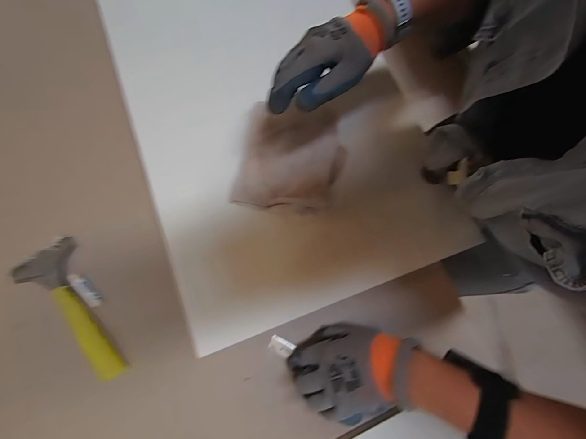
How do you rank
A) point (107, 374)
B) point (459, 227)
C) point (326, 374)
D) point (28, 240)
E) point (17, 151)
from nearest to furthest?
point (326, 374) → point (107, 374) → point (459, 227) → point (17, 151) → point (28, 240)

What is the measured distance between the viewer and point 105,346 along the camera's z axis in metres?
0.384

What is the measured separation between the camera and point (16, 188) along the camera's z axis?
169.2 cm

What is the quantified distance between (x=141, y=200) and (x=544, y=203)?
8.169 feet

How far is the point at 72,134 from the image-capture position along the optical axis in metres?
1.695

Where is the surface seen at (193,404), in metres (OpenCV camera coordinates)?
(-0.717, 1.328, 2.089)

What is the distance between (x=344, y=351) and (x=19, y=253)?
2.382 meters

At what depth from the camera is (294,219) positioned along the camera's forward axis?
1.363 ft

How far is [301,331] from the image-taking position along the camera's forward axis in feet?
1.337

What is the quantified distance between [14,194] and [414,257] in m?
2.219

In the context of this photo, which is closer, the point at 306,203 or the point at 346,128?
the point at 306,203

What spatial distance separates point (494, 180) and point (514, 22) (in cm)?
11.8

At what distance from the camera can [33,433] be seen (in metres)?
1.588

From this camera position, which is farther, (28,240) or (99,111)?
(28,240)

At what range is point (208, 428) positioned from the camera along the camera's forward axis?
1956 mm

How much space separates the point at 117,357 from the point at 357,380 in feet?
1.013

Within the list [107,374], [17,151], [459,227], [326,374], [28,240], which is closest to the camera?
[326,374]

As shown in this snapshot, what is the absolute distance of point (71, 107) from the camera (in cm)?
157.5

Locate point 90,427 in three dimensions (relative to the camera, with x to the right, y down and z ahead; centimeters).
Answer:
(-121.7, 124.6, 174.9)

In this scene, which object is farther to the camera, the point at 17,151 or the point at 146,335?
the point at 17,151

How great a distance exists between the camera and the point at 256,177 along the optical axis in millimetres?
431

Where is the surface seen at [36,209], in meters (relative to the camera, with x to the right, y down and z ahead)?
(-1.606, -0.063, 1.823)

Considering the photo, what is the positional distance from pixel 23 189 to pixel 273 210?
203.8cm
